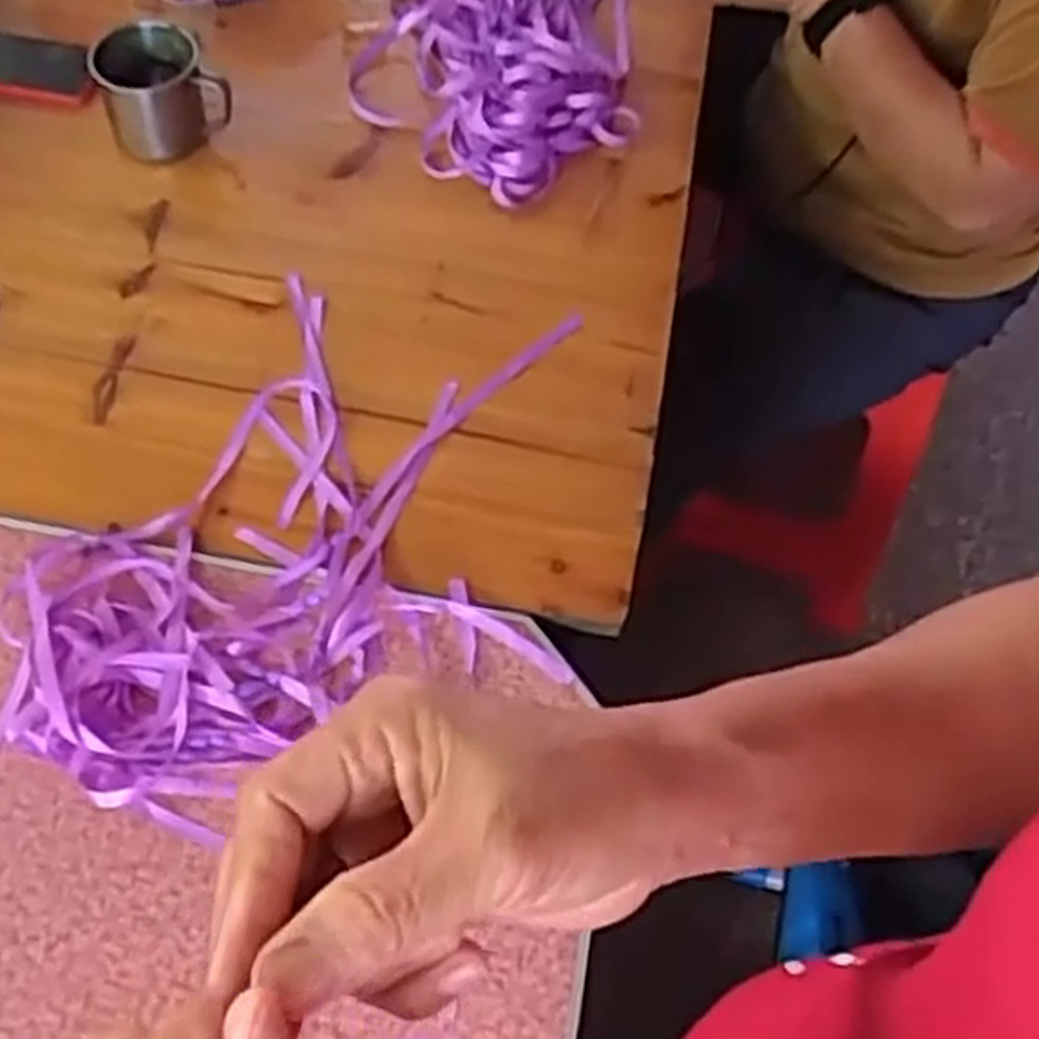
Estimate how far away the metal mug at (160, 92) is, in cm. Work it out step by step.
Opposite edges: (129, 22), (184, 160)
Real size ≈ 12.3 cm
Apparent size = √((184 − 129)² + (160 − 22)²) = 149 px
Focal length ≈ 1190 px
Depth = focal length × real size ÷ apparent size = 1190 × 12.3 ÷ 149 = 98.2 cm
